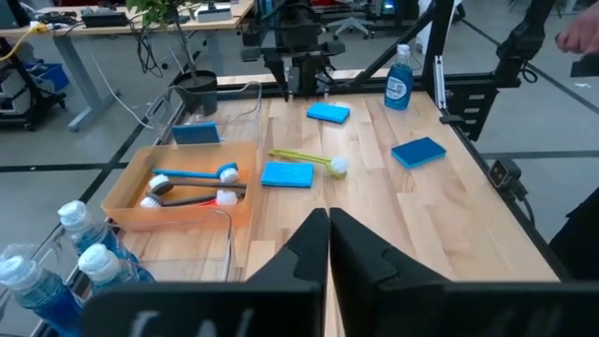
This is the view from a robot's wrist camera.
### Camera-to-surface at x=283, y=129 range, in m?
0.80 m

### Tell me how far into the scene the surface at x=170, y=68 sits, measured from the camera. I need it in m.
3.38 m

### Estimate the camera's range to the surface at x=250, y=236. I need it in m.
0.53 m

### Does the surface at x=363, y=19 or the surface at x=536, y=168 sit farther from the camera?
The surface at x=363, y=19

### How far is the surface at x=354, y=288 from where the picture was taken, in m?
0.07 m

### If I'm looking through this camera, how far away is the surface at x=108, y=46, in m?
4.06 m

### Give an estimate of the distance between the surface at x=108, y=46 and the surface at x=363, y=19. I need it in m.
3.52 m

